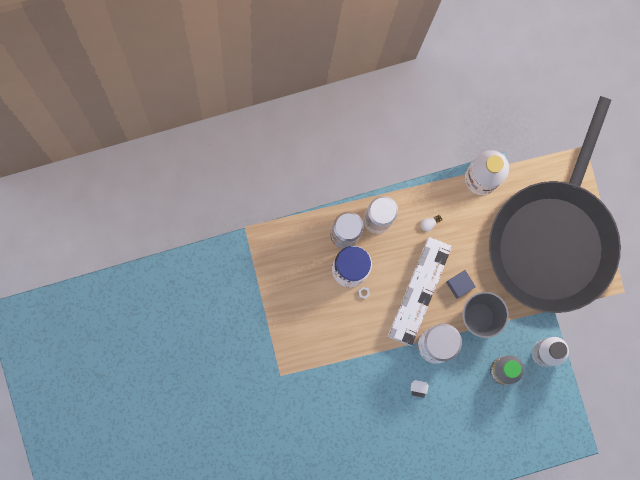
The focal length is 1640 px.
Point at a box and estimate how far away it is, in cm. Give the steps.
Pixel: (419, 291)
Edge pixels: (399, 341), (440, 241)
Size in the image = sqrt((440 - 399)^2 + (341 - 241)^2) = 108 px
Real size ≈ 19.5 cm
Distance from the camera = focal length * real size / size in the image = 1640 * 19.5 / 108 = 296.1 cm
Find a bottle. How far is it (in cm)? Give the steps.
Pixel: (486, 172)
Edge pixels: (474, 160), (498, 184)
Size in the image = sqrt((498 - 474)^2 + (184 - 160)^2) = 34 px
Real size ≈ 6.0 cm
Distance from the camera = focal length * real size / size in the image = 1640 * 6.0 / 34 = 289.4 cm
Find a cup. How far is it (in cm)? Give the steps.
Pixel: (485, 314)
Edge pixels: (486, 292), (486, 337)
Size in the image = 337 - 292 = 45 px
Real size ≈ 8.2 cm
Distance from the camera = focal length * real size / size in the image = 1640 * 8.2 / 45 = 298.8 cm
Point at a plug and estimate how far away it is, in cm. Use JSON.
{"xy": [419, 388], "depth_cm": 295.6}
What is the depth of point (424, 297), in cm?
294.5
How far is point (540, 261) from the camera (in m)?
2.99
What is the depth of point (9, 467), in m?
3.67
